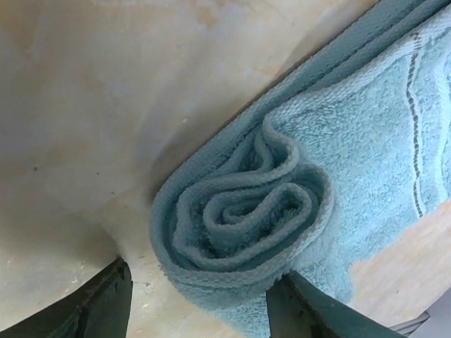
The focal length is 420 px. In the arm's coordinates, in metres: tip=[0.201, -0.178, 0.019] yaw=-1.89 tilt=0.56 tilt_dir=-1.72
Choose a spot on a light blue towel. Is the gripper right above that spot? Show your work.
Light blue towel: pixel (403, 113)
Spot straight below the gripper: (195, 267)
Error right in the image ≈ 0.091 m
Error up in the image ≈ 0.036 m
Image right, in the arm's axes = (cos(yaw), sin(yaw)) = (cos(-1.89), sin(-1.89)) = (-0.314, -0.949)
Image up, in the arm's axes = (-sin(yaw), cos(yaw)) = (0.949, -0.314)
Move = error right × image right + error up × image up = 0.091 × (-0.314, -0.949) + 0.036 × (0.949, -0.314) = (0.006, -0.098) m
New position = tip + move = (0.201, -0.178) + (0.006, -0.098) = (0.207, -0.276) m
Distance to move = √(0.006² + (-0.098)²) = 0.098 m
Lined up (within 0.02 m)? 0.098 ≥ 0.02, so no
